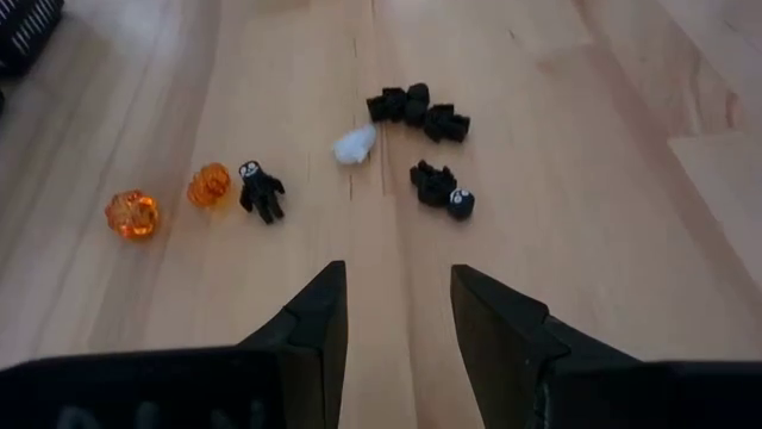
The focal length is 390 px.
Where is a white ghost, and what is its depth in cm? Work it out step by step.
Position in the image: (353, 147)
Edges: (350, 132), (364, 160)
Apparent size = √((364 − 350)² + (160 − 132)²) = 31 px
True size ≈ 1.6 cm
Distance = focal length × true size / apparent size = 390 × 1.6 / 31 = 20.1 cm
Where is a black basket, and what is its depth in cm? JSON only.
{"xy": [27, 25], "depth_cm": 27.0}
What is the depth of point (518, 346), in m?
0.070
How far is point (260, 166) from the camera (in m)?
0.194
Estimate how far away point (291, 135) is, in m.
0.213
